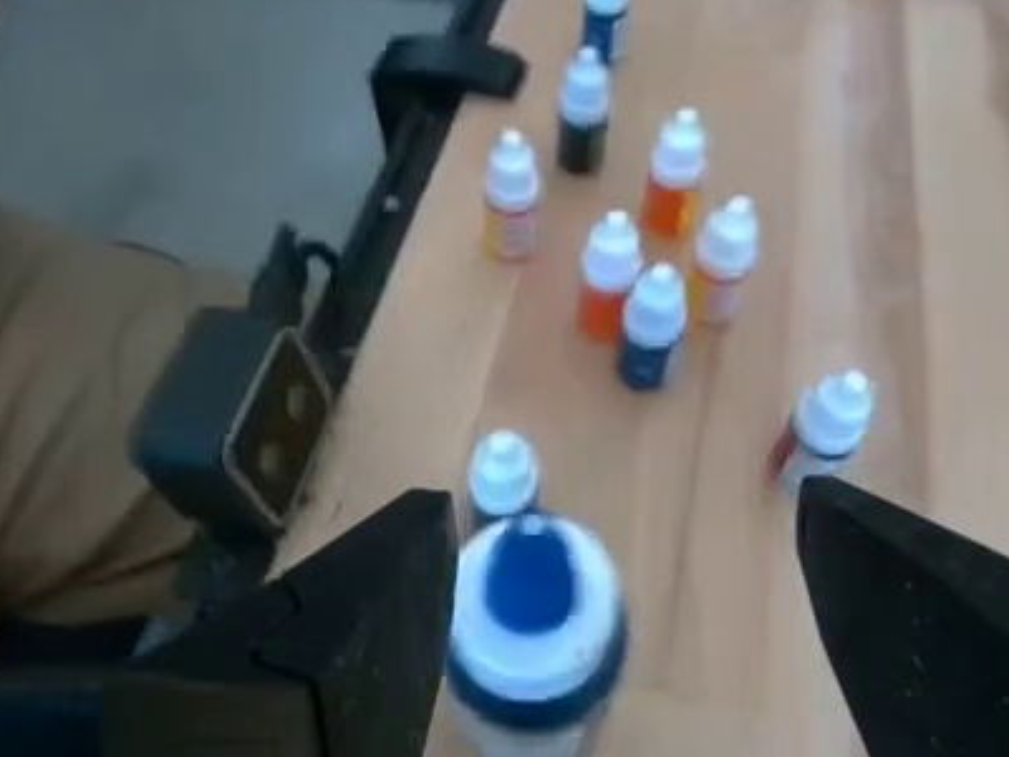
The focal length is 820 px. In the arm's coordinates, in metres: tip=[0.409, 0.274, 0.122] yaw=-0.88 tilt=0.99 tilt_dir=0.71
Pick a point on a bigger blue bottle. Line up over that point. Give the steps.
Bigger blue bottle: pixel (528, 616)
Where the gripper would land: (603, 720)
Gap right in the picture: about -0.014 m
Gap up in the picture: about -0.006 m (measured parallel to the ground, though from here the point appears above the landing spot)
Picture right, in the arm's axes = (cos(yaw), sin(yaw)) = (cos(-0.88), sin(-0.88)) = (0.637, -0.771)
Picture up, in the arm's axes = (-sin(yaw), cos(yaw)) = (0.771, 0.637)
Move = gap right * picture right + gap up * picture up = -0.014 * (0.637, -0.771) + (-0.006) * (0.771, 0.637) = (-0.014, 0.007) m
New position = tip + move = (0.409, 0.274) + (-0.014, 0.007) = (0.395, 0.281) m
Distance to move = sqrt((-0.014)^2 + 0.007^2) = 0.016 m
Lined up before the move (within 0.02 m)? 0.016 < 0.02, so yes
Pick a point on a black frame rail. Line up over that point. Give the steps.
Black frame rail: pixel (422, 137)
Where the gripper would land: (603, 720)
Gap right in the picture: about -0.065 m
Gap up in the picture: about 0.218 m
Picture right, in the arm's axes = (cos(yaw), sin(yaw)) = (cos(-0.88), sin(-0.88)) = (0.637, -0.771)
Picture up, in the arm's axes = (-sin(yaw), cos(yaw)) = (0.771, 0.637)
Move = gap right * picture right + gap up * picture up = -0.065 * (0.637, -0.771) + 0.218 * (0.771, 0.637) = (0.127, 0.189) m
New position = tip + move = (0.409, 0.274) + (0.127, 0.189) = (0.536, 0.463) m
Distance to move = sqrt(0.127^2 + 0.189^2) = 0.228 m
Lined up before the move (within 0.02 m)? 0.228 >= 0.02, so no
